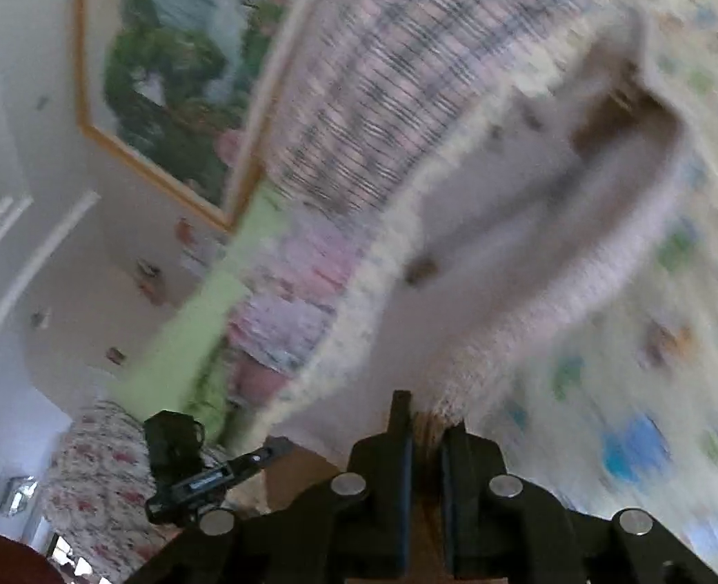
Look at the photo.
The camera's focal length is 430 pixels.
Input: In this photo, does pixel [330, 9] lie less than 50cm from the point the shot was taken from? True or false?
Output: False.
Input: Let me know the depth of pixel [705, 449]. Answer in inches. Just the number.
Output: 4.1
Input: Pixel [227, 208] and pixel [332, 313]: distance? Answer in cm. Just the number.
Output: 101.2
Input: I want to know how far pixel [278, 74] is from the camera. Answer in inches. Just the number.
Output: 43.1
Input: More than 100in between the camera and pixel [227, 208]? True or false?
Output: False.
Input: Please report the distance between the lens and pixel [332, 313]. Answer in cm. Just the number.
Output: 94.5
